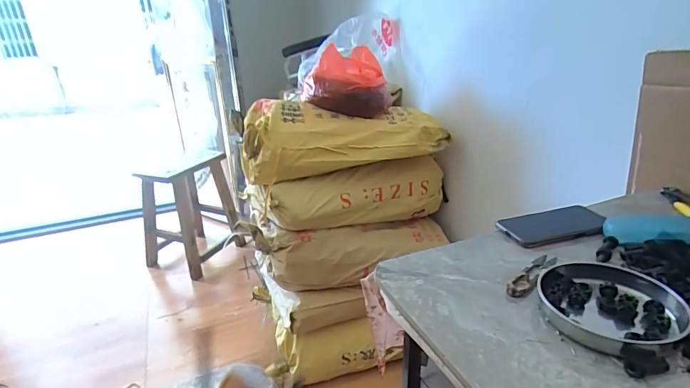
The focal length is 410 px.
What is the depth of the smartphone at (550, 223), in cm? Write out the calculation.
Edges: (508, 235), (604, 216)
Physical size across the view ~ 15.4 cm
Apparent size = sqrt((604 - 508)**2 + (235 - 216)**2) = 98 px
Distance from the camera = focal length * physical size / apparent size = 410 * 15.4 / 98 = 64.4 cm
